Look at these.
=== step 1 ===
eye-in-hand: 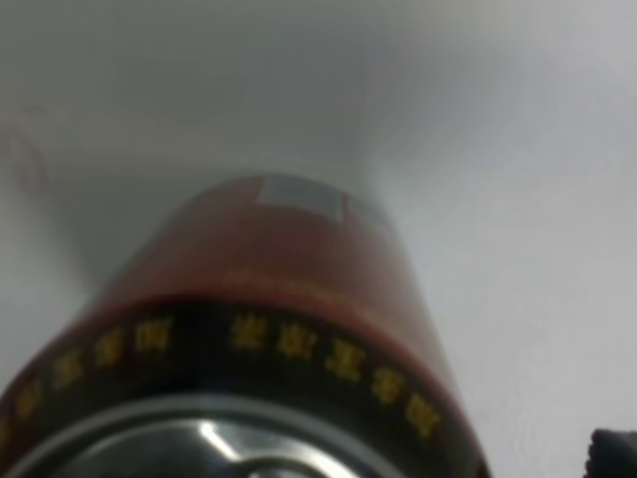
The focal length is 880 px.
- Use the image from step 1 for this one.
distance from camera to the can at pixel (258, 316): 8.9 cm.
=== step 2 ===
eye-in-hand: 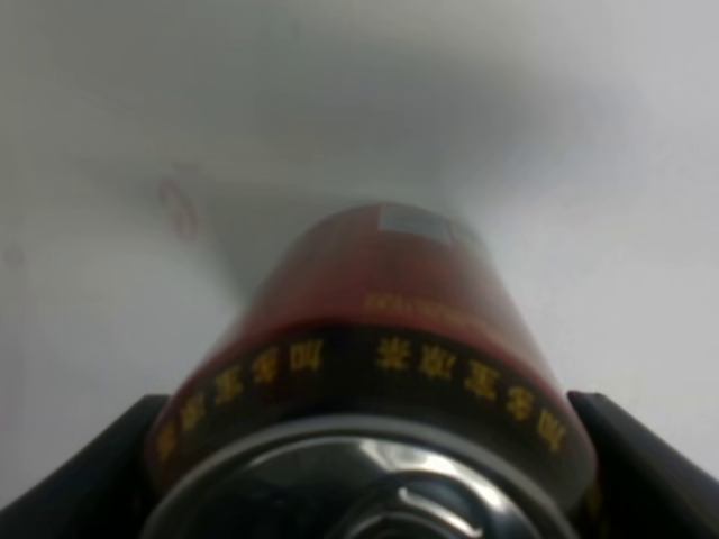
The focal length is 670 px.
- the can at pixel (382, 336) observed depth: 7.7 cm.
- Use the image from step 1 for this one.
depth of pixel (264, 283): 9.5 cm.
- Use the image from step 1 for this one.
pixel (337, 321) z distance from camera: 9.1 cm.
